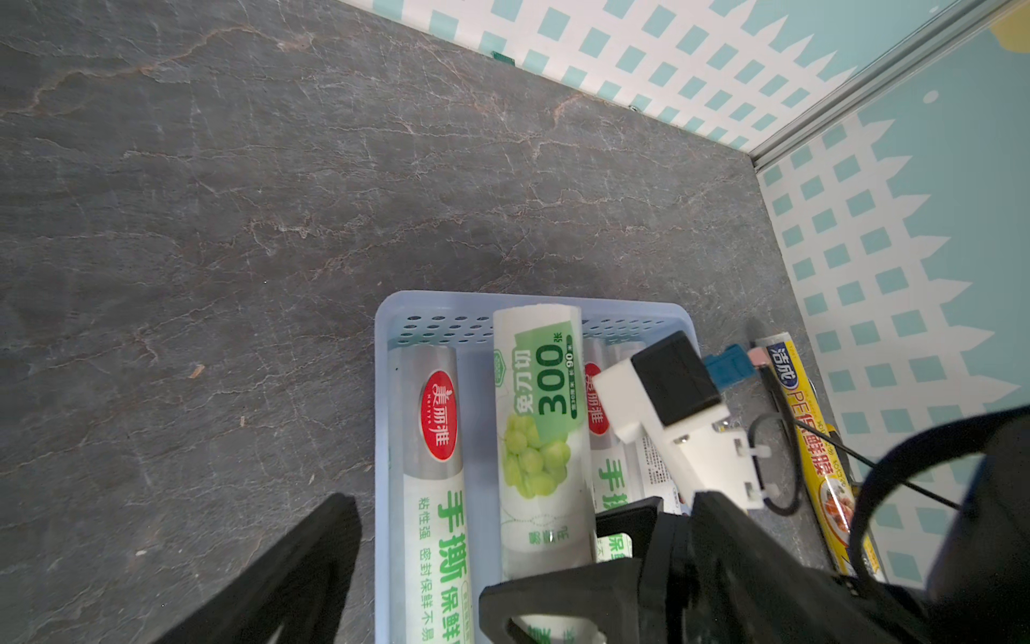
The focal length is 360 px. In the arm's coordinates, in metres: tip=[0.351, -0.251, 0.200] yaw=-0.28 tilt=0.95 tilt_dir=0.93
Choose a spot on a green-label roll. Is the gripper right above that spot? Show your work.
Green-label roll: at (536, 446)
Spot straight below the gripper: (413, 492)
Error right in the picture: about 0.034 m
Error up in the picture: about 0.020 m
Picture right, in the arm's axes = (cos(yaw), sin(yaw)) = (cos(-0.28), sin(-0.28)) = (0.961, -0.276)
Picture up, in the arm's axes = (-sin(yaw), cos(yaw)) = (0.276, 0.961)
Move = error right * picture right + error up * picture up = 0.034 * (0.961, -0.276) + 0.020 * (0.276, 0.961) = (0.038, 0.010) m
Target = tip + move = (0.351, -0.251) + (0.038, 0.010) = (0.389, -0.241) m
Length of the move = sqrt(0.038^2 + 0.010^2) = 0.039 m
Lined up (within 0.02 m)? 0.039 >= 0.02, so no
